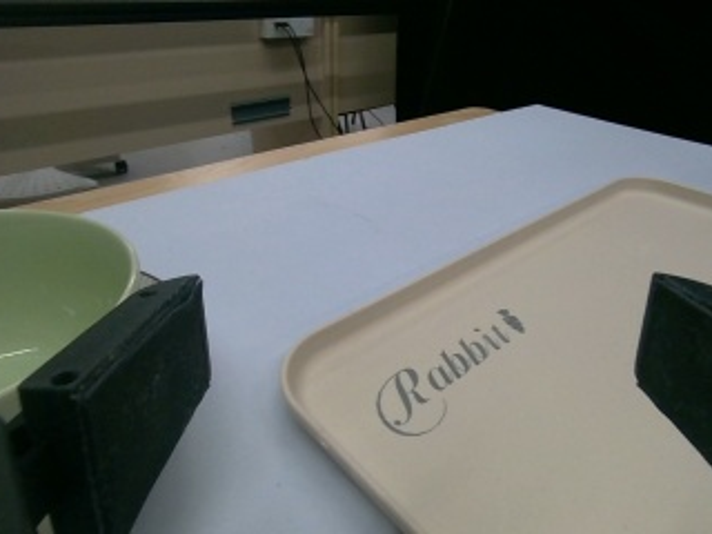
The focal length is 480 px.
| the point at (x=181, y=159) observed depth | 76.6 in. |
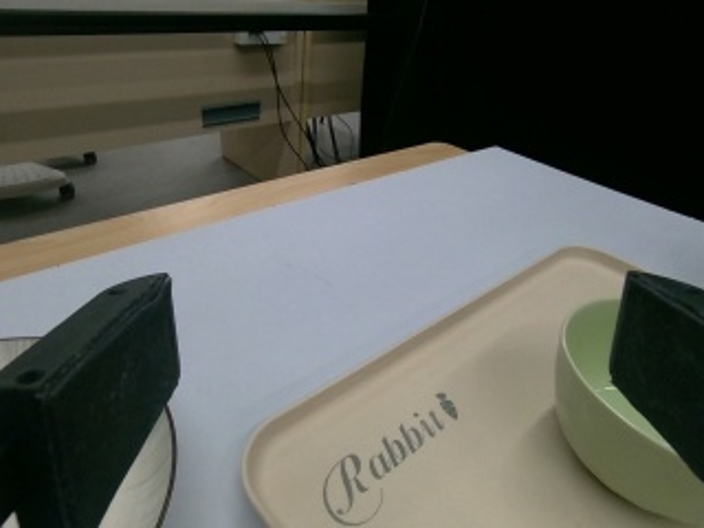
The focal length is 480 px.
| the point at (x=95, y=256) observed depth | 14.8 in. |
